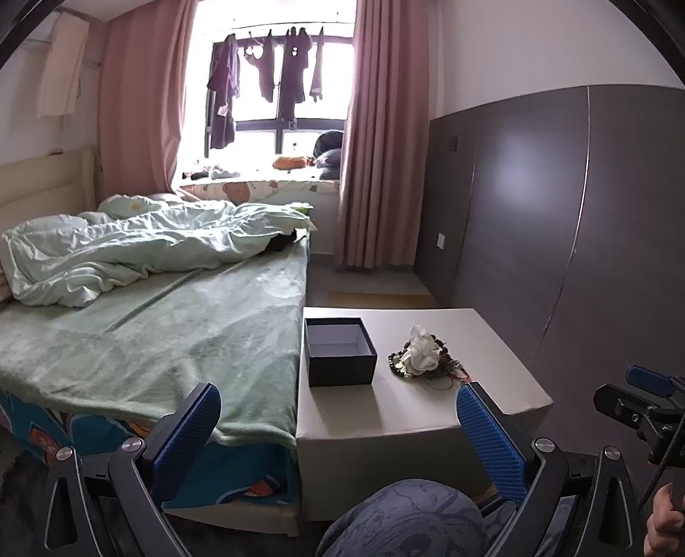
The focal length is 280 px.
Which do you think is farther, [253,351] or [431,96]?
[431,96]

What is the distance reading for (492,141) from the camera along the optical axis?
1.07 meters

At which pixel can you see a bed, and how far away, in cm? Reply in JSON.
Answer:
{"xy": [151, 340], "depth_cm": 46.5}

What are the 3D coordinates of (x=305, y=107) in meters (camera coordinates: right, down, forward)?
(-0.351, -1.683, 2.398)

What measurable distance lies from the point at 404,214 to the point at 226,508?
1.92 meters

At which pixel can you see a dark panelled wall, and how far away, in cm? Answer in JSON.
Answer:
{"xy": [565, 239], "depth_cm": 69.6}

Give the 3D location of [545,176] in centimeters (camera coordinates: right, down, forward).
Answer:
(71.5, -37.6, 76.7)

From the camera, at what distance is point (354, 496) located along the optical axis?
40.4 cm

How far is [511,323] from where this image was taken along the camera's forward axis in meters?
0.97

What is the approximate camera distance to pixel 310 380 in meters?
0.41

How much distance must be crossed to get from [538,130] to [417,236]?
130.9cm

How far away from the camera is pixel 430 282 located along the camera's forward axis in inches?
73.07

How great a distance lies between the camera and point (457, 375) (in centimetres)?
45.6

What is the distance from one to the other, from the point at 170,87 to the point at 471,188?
6.835 feet

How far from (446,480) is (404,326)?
1.129 feet

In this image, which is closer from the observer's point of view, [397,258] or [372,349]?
[372,349]

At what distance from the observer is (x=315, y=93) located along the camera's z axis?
1.95 metres

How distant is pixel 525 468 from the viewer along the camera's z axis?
53mm

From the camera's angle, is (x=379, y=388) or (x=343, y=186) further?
(x=343, y=186)

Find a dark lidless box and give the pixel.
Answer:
(340, 353)

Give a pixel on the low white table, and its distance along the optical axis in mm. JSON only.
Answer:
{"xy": [503, 372], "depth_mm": 454}
